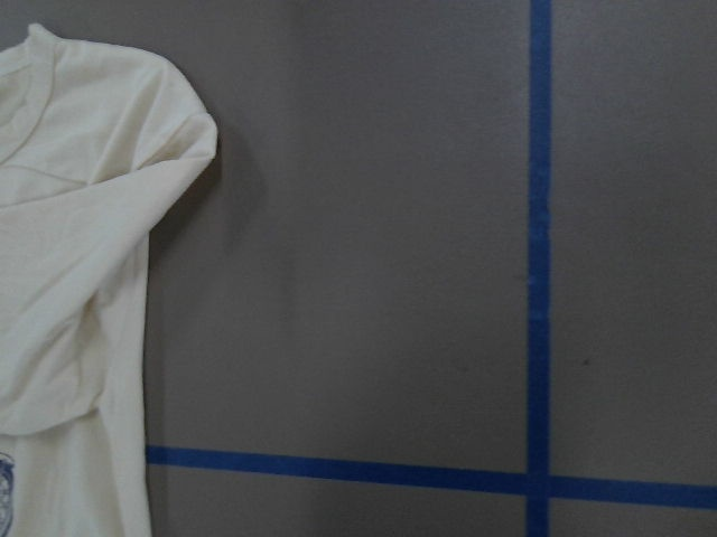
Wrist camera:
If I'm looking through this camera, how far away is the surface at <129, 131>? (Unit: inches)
Around 11.6in.
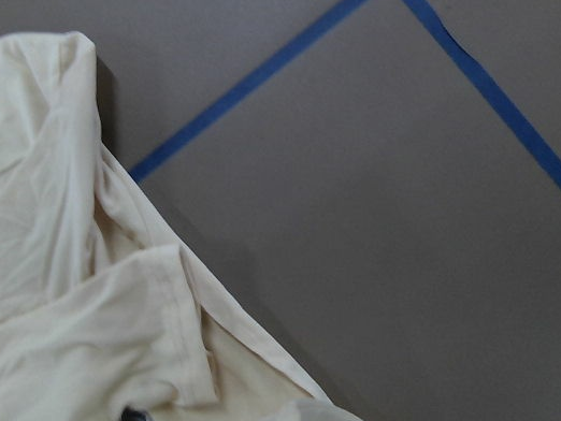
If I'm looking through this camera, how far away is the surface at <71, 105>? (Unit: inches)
Around 12.0in.
